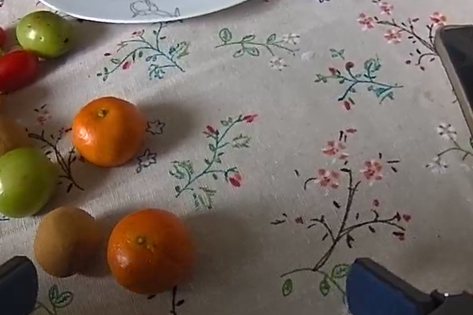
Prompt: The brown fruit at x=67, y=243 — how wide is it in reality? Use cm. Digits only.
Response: 2.6

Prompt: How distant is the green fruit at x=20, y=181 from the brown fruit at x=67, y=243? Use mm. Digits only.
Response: 38

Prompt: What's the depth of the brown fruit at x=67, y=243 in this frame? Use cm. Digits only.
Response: 18.0

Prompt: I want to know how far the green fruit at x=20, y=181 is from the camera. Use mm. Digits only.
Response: 198

